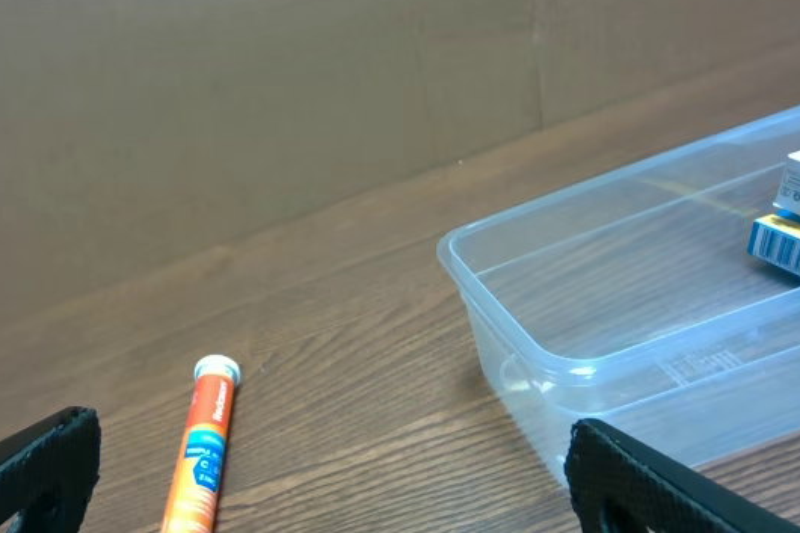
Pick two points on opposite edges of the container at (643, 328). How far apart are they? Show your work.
Physical size ≈ 15.9 cm
Opposite edges: (622, 167), (722, 457)
Apparent size = √((722 − 622)² + (457 − 167)²) = 307 px
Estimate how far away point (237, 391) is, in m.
0.376
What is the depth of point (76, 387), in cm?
44.4
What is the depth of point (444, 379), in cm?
32.7
